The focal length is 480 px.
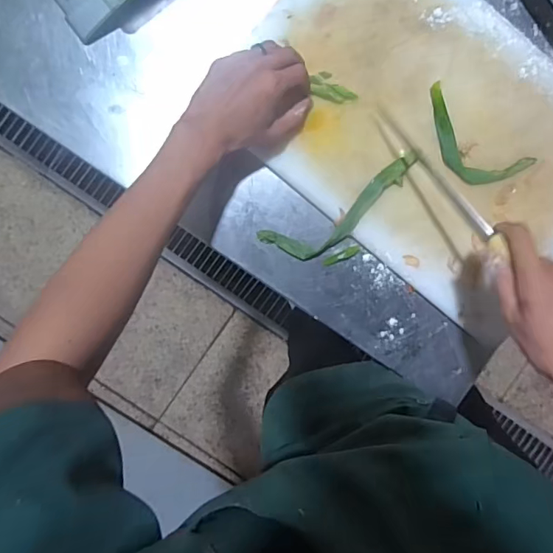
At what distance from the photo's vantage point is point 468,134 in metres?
0.503

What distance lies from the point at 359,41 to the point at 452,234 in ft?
0.787

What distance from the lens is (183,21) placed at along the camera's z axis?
51.5 cm

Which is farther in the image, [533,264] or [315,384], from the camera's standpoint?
[315,384]

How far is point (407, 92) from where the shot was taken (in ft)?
1.630

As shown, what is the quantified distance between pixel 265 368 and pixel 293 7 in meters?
1.099

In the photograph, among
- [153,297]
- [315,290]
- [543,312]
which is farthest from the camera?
[153,297]

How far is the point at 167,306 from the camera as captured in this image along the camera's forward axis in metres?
1.411

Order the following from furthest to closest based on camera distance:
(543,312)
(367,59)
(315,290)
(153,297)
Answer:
(153,297) > (315,290) > (367,59) > (543,312)

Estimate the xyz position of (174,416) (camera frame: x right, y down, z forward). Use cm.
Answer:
(-28.7, 38.9, 147.0)

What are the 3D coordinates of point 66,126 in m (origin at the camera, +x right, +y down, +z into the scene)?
(-0.233, -0.170, 0.528)

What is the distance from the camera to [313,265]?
0.545 m

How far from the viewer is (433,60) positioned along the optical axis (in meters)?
0.489

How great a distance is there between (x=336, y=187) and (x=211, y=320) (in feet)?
3.171

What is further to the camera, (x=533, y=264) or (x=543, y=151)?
(x=543, y=151)

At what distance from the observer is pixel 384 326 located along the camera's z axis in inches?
22.04

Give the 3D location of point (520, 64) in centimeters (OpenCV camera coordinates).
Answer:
(27.6, -23.9, 48.8)

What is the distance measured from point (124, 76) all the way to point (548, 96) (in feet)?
1.569

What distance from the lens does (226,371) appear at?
1.452m

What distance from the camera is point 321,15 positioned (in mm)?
481

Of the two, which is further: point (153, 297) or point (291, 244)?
point (153, 297)

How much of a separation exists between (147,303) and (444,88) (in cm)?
110.4

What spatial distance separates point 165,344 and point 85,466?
1186 millimetres
